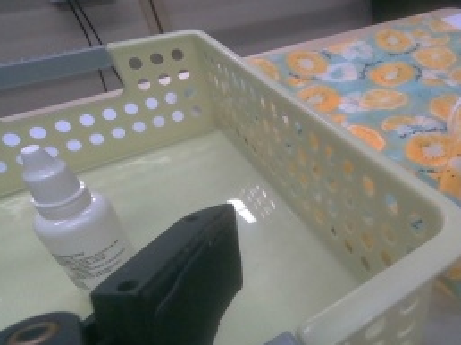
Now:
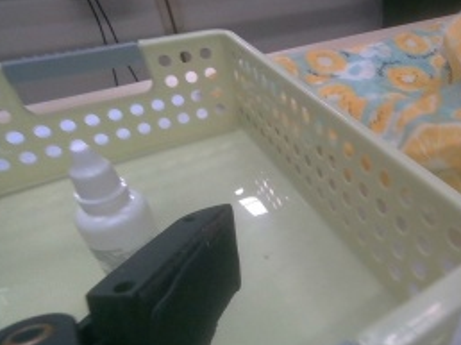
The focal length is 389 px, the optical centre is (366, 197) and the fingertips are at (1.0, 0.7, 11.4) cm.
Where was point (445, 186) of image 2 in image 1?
[407, 174]
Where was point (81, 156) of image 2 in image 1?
[36, 158]
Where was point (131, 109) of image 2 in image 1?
[103, 114]
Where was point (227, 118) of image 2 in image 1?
[204, 120]
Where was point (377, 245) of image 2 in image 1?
[348, 238]
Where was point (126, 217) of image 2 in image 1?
[87, 220]
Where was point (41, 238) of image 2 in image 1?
[15, 244]
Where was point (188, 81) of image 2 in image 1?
[161, 83]
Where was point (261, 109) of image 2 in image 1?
[236, 110]
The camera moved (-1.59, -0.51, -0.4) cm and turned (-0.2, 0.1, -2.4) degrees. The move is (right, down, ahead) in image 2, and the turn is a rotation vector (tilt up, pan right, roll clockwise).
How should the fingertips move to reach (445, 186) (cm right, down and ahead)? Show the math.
Same point in image 1: (407, 174)
Lens distortion: small
Corrected for the turn = (407, 174) rotated by (0.2, -0.1, 2.4) degrees = (407, 174)
Shift in x = 407 - 445 = -38 px
Pixels from centre = 407 - 366 = 41 px
Depth = (focal length * move right - pixels from centre * move ahead) / shift = (389 * (-1.59) - 41 * (-0.4)) / (-38) = (-618.51 - (-16.4)) / (-38) = -602.11 / (-38) = 15.8 cm
Right of the camera = (x - centre x) * depth / focal length = (445 - 366) * 15.8 / 389 = 3.2 cm
Down from the camera = (y - centre y) * depth / focal length = (186 - 197) * 15.8 / 389 = -0.4 cm
Offset = (right, down, depth) - fingertips = (3.2, -0.4, 15.8) - (1.0, 0.7, 11.4) = (2.2, -1.1, 4.4) cm
Would the fingertips close on that exact spot? no
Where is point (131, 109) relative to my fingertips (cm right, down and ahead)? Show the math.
Same point in image 1: (103, 114)
Lens distortion: small
Corrected for the turn = (103, 114) rotated by (0.2, -0.1, 2.4) degrees = (106, 102)
Shift in x = 106 - 131 = -25 px
Pixels from centre = 106 - 366 = -260 px
Depth = (focal length * move right - pixels from centre * move ahead) / shift = (389 * (-1.59) - (-260) * (-0.4)) / (-25) = (-618.51 - 104) / (-25) = -722.51 / (-25) = 28.9 cm
Right of the camera: about -17.7 cm
Down from the camera: about -6.5 cm
Offset = (right, down, depth) - fingertips = (-17.7, -6.5, 28.9) - (1.0, 0.7, 11.4) = (-18.7, -7.2, 17.5) cm
Would the fingertips close on that exact spot? no
